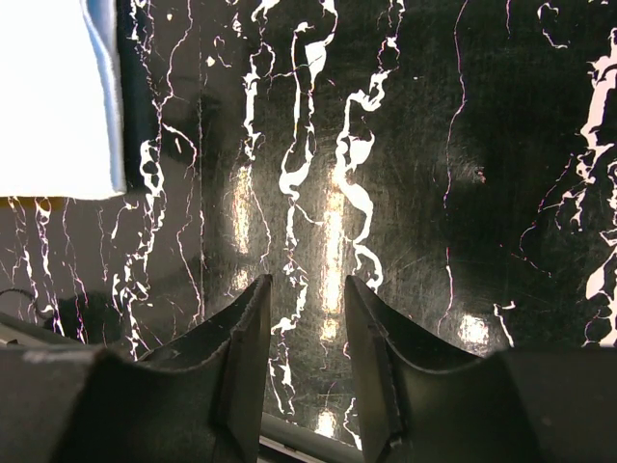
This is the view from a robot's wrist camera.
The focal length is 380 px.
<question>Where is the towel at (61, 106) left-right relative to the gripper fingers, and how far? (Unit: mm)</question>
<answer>Lining my fingers up with the towel at (61, 106) takes a sideways move of 210 millimetres to the left.</answer>
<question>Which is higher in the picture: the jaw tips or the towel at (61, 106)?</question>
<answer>In the picture, the towel at (61, 106) appears higher than the jaw tips.</answer>
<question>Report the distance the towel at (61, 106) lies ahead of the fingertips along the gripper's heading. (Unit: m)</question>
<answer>Along the tool axis, the towel at (61, 106) sits beyond the tool tip by 0.206 metres.</answer>
